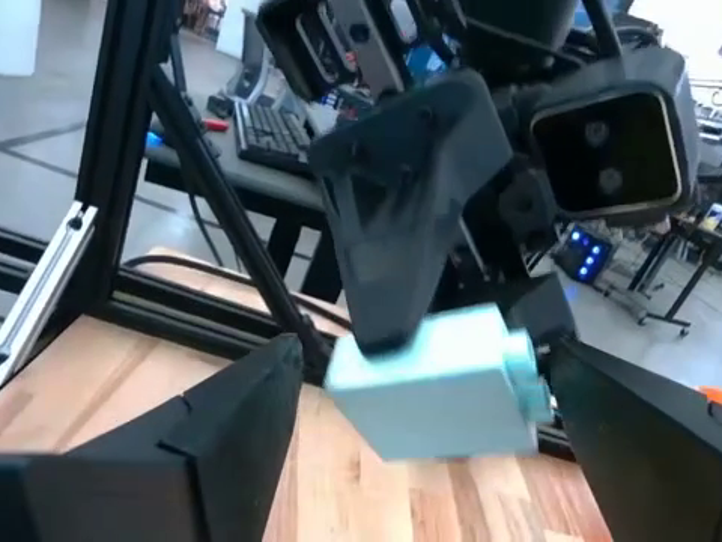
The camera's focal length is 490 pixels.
distance from camera to the block @ [436, 395]?
A) 0.099 m
B) 0.013 m
C) 0.026 m
D) 0.051 m
A) 0.099 m
What is the depth value of pixel [420, 211]?
A) 0.545 m
B) 0.123 m
C) 0.259 m
B) 0.123 m
Along the viewing direction, how far away is pixel [87, 60]?
A) 3.111 m
B) 4.734 m
B) 4.734 m
